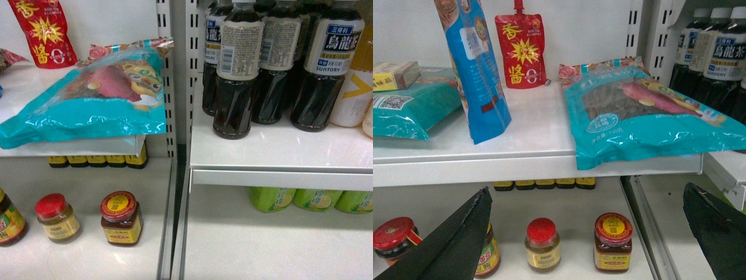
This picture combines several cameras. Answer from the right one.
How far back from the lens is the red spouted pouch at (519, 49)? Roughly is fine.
501 mm

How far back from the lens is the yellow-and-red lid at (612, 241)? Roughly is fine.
414 mm

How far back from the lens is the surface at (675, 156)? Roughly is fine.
270 mm

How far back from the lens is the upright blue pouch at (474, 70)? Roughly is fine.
276 mm

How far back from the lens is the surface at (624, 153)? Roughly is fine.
262 mm

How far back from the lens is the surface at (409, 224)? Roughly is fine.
426 mm

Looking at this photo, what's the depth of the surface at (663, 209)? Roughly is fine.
612 mm

